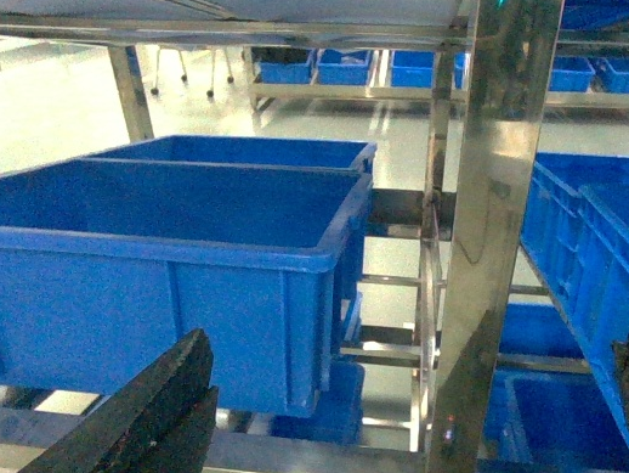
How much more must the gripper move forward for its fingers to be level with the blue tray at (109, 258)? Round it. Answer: 28 cm along the approach axis.
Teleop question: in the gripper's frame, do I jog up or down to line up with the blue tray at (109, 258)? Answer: It's down in the gripper's frame.
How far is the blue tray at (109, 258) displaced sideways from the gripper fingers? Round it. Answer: Best guess: 23 cm left.
